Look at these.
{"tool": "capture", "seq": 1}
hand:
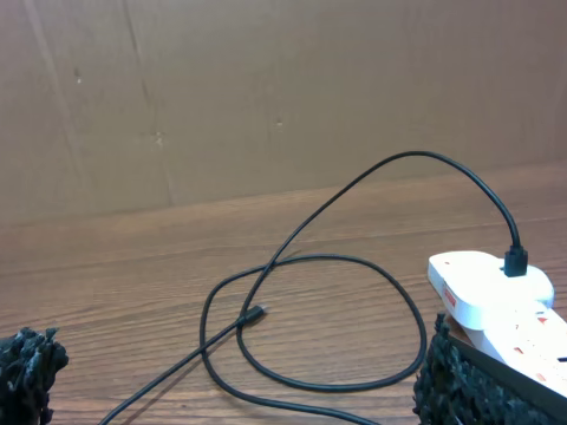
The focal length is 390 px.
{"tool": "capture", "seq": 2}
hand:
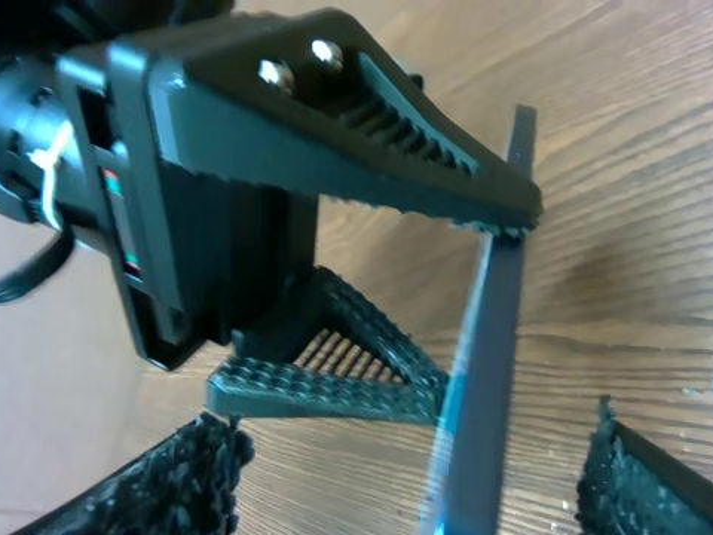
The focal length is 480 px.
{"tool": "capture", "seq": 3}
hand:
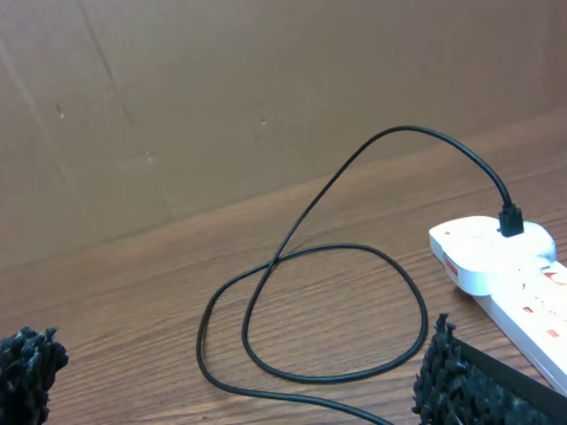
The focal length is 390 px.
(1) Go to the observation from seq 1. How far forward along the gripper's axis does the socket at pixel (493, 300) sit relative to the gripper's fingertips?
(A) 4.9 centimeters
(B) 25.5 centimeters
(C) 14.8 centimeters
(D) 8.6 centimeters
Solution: C
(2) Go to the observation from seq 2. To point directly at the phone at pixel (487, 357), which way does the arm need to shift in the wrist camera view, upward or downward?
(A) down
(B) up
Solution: B
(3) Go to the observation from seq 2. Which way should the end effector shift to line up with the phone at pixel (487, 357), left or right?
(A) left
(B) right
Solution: B
